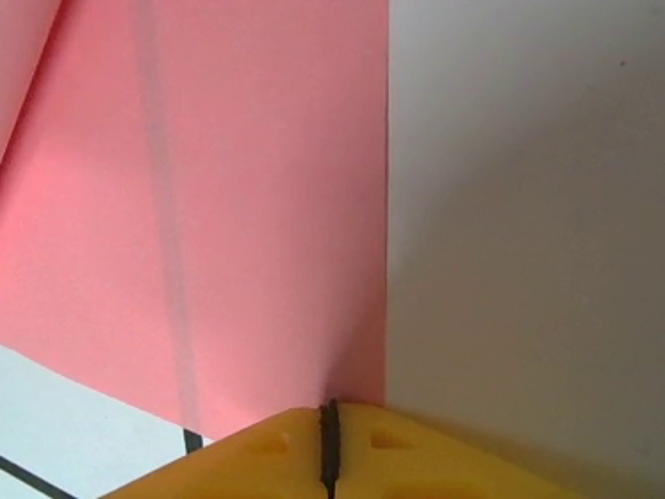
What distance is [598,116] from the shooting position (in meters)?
0.06

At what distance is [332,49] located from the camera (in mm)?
76

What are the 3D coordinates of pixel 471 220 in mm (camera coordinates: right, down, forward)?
(15, -3, 75)

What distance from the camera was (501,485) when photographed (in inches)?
2.82

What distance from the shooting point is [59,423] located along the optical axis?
0.448 ft

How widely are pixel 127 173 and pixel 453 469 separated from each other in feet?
0.20

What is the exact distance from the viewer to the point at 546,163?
0.07 metres

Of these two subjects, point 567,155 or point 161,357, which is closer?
point 567,155

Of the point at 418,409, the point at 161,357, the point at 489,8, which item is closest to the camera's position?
the point at 489,8

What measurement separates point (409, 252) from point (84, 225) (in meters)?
0.06

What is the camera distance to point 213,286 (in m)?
0.10

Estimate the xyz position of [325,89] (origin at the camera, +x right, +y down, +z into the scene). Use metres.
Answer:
(-0.001, -0.018, 0.079)

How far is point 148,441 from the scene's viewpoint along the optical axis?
0.12 m

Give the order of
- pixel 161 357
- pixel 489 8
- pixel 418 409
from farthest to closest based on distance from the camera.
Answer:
pixel 161 357 → pixel 418 409 → pixel 489 8

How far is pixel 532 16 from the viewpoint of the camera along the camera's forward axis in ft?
0.21

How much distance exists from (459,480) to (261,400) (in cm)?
3.8

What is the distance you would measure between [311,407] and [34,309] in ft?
0.19

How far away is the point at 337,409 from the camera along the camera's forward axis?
0.09 m

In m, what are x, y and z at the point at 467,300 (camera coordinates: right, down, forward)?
(0.015, 0.006, 0.079)

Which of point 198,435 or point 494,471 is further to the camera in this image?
point 198,435

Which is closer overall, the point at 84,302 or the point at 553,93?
the point at 553,93

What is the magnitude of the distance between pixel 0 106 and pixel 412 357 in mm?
64

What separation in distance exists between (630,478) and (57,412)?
0.10m
